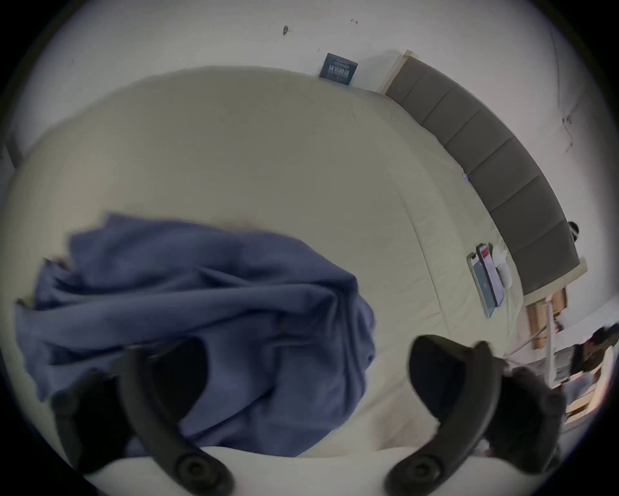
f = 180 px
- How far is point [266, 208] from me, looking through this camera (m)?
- I'd say 0.215 metres.
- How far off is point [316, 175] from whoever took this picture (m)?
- I'd estimate 0.271 metres.
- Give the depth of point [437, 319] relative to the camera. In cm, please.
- 20.0 centimetres.
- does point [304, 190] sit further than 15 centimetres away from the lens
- yep
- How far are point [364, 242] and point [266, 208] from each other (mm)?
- Close to 130 millimetres.
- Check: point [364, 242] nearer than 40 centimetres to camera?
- yep
